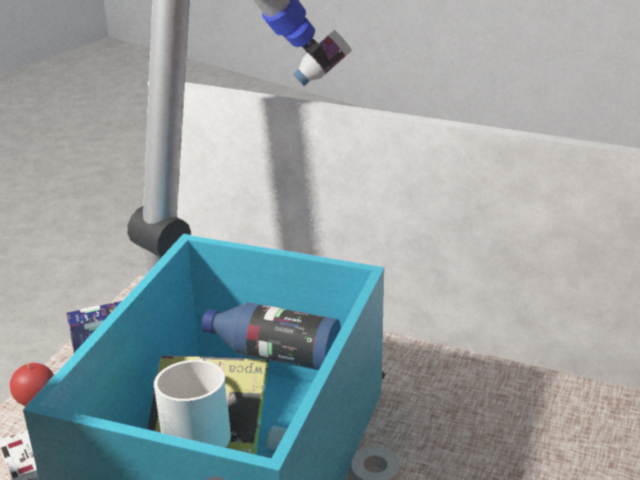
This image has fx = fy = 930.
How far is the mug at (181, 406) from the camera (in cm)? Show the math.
Real span ≈ 8.0 cm
Endpoints: (158, 409), (226, 401)
Span in the image = sqrt((226 - 158)^2 + (409 - 401)^2) = 68 px
Distance from the camera = focal length * real span / span in the image = 930 * 8.0 / 68 = 109.4 cm
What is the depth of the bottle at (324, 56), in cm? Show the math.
Real span ≈ 10.5 cm
Endpoints: (298, 80), (343, 39)
Span in the image = sqrt((343 - 298)^2 + (80 - 39)^2) = 61 px
Distance from the camera = focal length * real span / span in the image = 930 * 10.5 / 61 = 160.1 cm
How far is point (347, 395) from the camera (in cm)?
116.6
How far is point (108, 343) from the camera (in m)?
1.153
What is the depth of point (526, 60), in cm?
385.4
